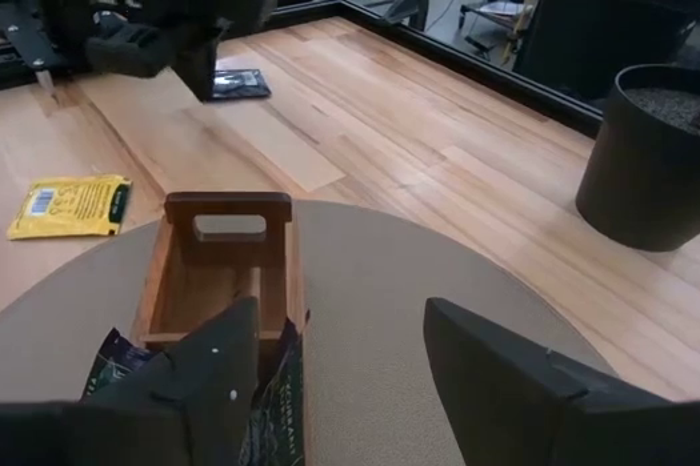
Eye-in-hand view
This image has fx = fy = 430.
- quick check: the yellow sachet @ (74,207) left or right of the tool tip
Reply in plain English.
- Relative to my fingers, the yellow sachet @ (74,207) is on my left.
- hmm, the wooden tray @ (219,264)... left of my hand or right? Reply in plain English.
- With the gripper as reference, the wooden tray @ (219,264) sits to the left.
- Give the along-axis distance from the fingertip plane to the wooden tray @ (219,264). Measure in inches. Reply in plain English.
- For the fingertips to be even with the wooden tray @ (219,264), the arm must advance 6.0 in.
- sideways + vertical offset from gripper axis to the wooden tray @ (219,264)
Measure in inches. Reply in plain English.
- Aligning the claw with the wooden tray @ (219,264) in the gripper's frame takes 2.5 in left and 2.0 in down.
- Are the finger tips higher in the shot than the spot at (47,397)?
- Yes.
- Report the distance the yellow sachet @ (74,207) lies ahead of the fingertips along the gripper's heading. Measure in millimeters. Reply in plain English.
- The fingertips would draw level with the yellow sachet @ (74,207) after a forward move of 207 mm.
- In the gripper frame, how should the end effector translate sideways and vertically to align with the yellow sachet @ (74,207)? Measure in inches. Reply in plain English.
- The alignment correction needed for the yellow sachet @ (74,207) in the gripper's frame is 7.1 in left and 1.2 in down.
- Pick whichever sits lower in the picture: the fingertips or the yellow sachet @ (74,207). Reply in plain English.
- The fingertips are lower in the picture.
